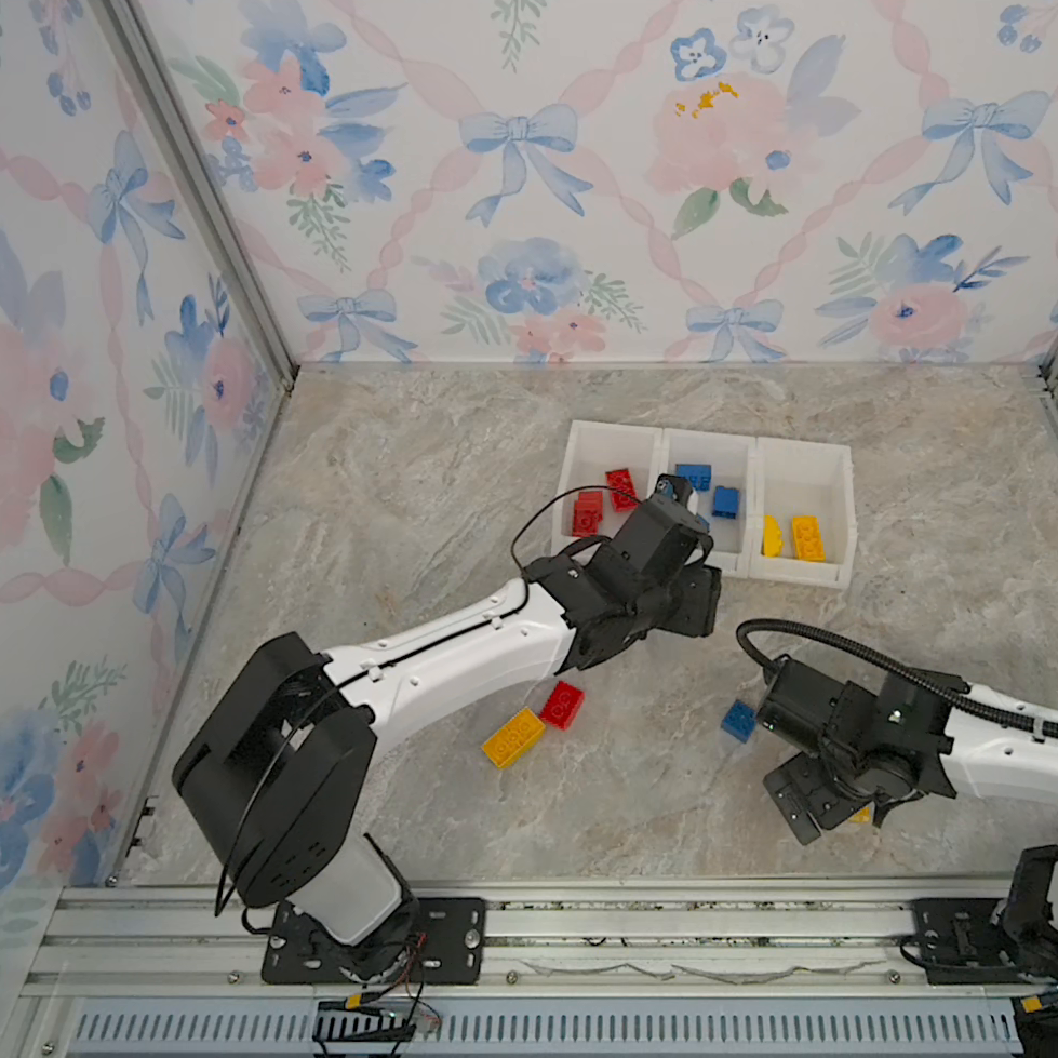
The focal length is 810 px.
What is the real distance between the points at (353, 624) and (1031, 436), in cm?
95.3
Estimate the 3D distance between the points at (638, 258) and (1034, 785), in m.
0.809
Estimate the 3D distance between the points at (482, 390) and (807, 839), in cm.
75.4
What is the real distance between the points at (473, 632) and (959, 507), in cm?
76.7
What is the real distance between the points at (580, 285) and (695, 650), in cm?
53.4
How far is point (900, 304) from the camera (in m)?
1.188
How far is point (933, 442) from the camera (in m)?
1.149
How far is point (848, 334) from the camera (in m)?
1.231
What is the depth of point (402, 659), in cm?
49.5
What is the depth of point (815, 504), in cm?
109.8
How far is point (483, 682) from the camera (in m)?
0.541
